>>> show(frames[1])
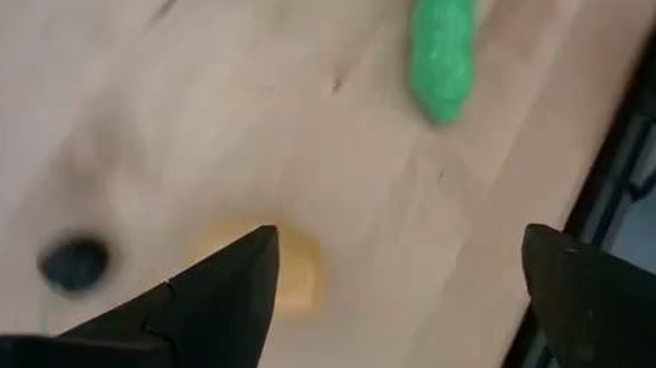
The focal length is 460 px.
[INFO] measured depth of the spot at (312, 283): 17.5 cm.
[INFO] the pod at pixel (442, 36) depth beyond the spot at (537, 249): 11.0 cm.
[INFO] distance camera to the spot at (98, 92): 20.0 cm.
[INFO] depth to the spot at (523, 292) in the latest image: 22.9 cm.
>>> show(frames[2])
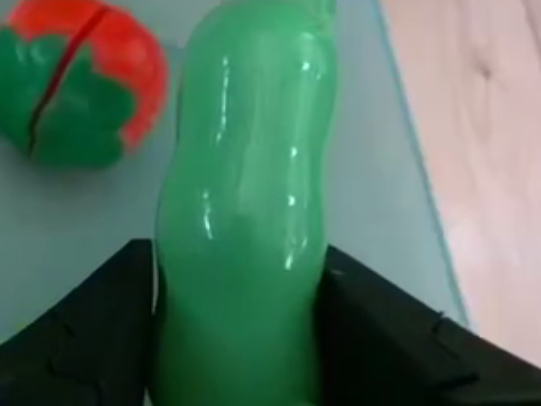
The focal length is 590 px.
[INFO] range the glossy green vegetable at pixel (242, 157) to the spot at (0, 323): 8.9 cm.
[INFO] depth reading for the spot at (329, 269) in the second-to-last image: 21.1 cm.
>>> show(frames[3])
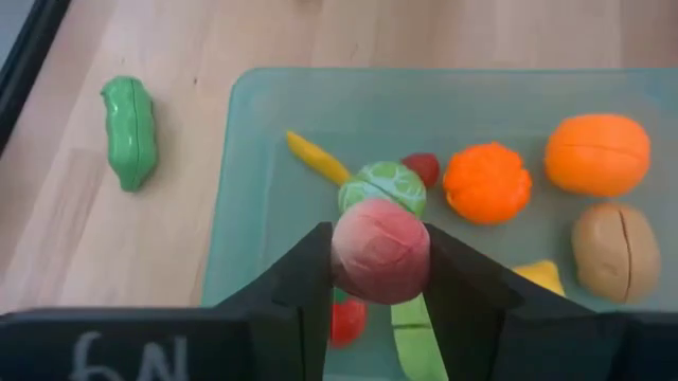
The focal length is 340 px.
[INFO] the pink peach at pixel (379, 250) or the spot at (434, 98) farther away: The spot at (434, 98).
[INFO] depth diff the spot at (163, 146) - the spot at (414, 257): 17.6 cm.
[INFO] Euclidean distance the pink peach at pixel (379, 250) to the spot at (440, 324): 2.3 cm.
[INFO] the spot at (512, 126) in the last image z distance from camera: 25.4 cm.
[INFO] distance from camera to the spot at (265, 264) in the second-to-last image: 8.4 cm.
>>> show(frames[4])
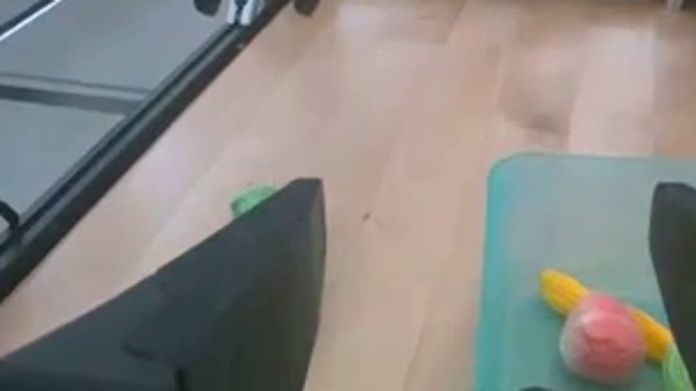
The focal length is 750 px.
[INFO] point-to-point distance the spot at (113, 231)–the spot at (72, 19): 253.2 cm.
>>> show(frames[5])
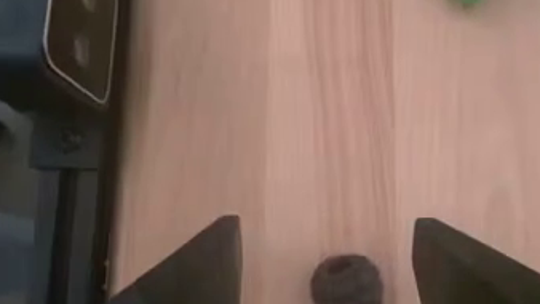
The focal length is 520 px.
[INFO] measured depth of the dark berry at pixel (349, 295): 15.6 cm.
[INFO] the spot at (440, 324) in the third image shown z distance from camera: 8.4 cm.
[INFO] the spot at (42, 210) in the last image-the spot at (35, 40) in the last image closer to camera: The spot at (35, 40) in the last image.
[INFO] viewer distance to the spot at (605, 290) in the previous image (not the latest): 31.0 cm.
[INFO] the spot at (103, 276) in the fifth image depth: 17.7 cm.
